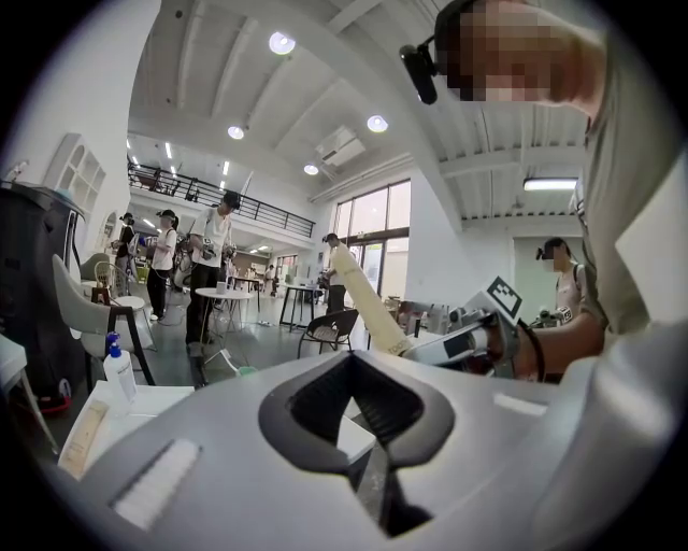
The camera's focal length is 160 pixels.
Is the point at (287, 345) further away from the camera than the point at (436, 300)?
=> No
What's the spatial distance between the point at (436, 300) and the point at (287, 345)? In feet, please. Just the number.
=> 10
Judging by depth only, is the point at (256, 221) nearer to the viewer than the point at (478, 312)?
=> No
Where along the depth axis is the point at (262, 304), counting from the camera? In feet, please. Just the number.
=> 14
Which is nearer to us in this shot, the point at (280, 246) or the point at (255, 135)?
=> point at (255, 135)
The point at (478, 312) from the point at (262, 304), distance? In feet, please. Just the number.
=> 16
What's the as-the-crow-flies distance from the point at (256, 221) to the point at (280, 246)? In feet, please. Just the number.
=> 5
